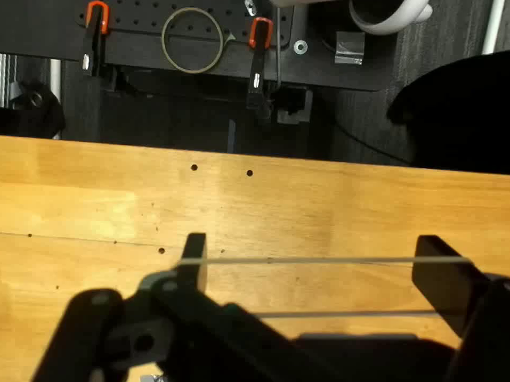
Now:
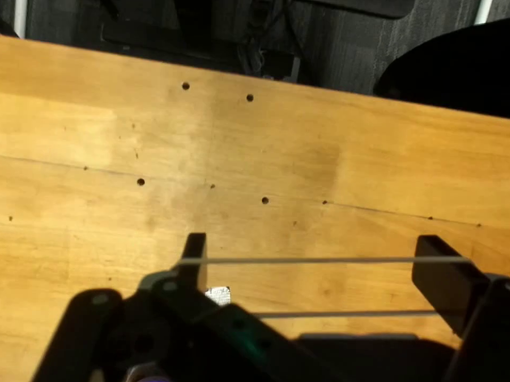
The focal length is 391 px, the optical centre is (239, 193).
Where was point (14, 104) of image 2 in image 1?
[54, 194]
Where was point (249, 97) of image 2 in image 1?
[249, 173]
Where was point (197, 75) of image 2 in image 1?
[203, 158]
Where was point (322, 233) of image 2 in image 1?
[323, 285]
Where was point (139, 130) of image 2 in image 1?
[158, 207]
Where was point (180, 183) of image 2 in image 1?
hidden
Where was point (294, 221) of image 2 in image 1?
[296, 277]
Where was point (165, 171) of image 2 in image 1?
[181, 240]
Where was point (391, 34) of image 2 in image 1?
[401, 60]
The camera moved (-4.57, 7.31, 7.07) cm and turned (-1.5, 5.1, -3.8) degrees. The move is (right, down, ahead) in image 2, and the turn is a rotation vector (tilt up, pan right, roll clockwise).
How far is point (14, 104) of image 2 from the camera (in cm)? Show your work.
In image 1: (54, 194)
Lens distortion: small
Corrected for the turn = (54, 194) rotated by (1.5, -5.1, 3.8) degrees = (10, 170)
Disparity in y = 170 − 104 = 66 px
Pixels from centre = 170 − 193 = -23 px
Depth = (focal length × move down − pixels from centre × move ahead) / disparity = (391 × 7.31 − (-23) × 7.07) / 66 = (2858.21 − (-162.61)) / 66 = 3020.82 / 66 = 45.8 cm
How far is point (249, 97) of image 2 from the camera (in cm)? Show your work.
In image 1: (249, 173)
Lens distortion: small
Corrected for the turn = (249, 173) rotated by (1.5, -5.1, 3.8) degrees = (216, 162)
Disparity in y = 162 − 97 = 65 px
Pixels from centre = 162 − 193 = -31 px
Depth = (focal length × move down − pixels from centre × move ahead) / disparity = (391 × 7.31 − (-31) × 7.07) / 65 = (2858.21 − (-219.17)) / 65 = 3077.38 / 65 = 47.3 cm
